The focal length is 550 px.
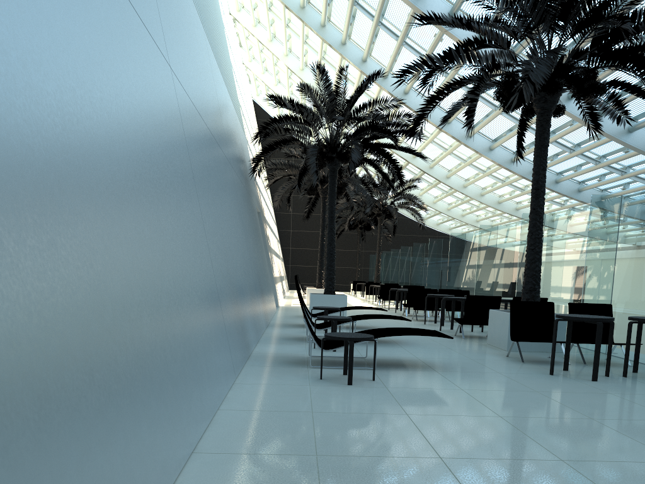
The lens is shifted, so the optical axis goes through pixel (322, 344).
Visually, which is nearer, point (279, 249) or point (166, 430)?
point (166, 430)

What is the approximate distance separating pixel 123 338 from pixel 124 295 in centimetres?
26

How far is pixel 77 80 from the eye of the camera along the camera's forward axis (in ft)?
8.84

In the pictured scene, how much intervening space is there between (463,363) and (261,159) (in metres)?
9.05

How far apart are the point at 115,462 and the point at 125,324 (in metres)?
0.74

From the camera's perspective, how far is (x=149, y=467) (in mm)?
2671

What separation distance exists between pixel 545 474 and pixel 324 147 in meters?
13.1

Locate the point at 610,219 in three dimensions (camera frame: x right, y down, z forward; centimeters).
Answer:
(478, -206, 910)

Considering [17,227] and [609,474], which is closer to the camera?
[17,227]

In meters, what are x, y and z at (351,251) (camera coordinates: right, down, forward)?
(2.11, -6.67, 39.61)

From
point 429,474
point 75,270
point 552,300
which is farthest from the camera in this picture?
point 552,300

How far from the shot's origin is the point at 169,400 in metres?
3.23

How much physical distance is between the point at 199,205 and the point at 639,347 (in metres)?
6.02

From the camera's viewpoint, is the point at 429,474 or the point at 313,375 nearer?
the point at 429,474

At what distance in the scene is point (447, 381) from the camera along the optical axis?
6346 mm

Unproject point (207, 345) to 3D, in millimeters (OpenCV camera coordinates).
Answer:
(-992, 12, 4737)

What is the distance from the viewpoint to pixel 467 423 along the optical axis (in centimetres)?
451

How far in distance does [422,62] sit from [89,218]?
27.2 feet

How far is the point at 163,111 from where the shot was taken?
475cm

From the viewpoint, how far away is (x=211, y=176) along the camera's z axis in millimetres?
7272

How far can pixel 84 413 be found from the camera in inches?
81.1

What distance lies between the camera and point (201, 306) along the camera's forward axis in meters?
4.82

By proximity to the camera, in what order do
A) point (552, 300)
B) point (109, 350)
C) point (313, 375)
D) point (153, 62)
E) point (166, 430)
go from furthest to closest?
point (552, 300)
point (313, 375)
point (153, 62)
point (166, 430)
point (109, 350)
